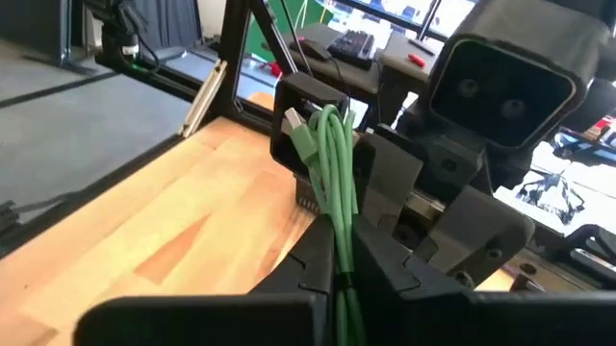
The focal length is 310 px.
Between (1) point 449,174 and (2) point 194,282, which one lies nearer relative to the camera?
(1) point 449,174

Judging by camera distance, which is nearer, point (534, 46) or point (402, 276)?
point (402, 276)

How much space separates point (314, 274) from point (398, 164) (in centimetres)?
7.4

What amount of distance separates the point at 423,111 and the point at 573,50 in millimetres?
53

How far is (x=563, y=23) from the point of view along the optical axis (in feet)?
0.364

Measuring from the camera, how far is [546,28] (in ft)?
0.364

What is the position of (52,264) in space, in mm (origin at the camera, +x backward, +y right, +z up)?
(-275, -234, -81)

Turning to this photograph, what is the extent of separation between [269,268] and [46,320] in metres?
0.191

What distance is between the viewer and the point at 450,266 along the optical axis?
5.29 inches

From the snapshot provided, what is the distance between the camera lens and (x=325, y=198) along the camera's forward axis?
102mm

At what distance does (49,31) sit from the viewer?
2108 mm

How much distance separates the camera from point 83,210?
0.324 meters

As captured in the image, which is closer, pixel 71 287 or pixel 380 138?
pixel 380 138

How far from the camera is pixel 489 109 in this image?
0.416 feet

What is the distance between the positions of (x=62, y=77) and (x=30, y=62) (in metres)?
0.235

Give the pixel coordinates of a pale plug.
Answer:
[294,123]

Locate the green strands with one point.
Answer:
(336, 183)

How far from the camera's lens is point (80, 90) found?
1.707 m

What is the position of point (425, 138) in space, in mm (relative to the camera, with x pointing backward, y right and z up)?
(-129, 46, 15)
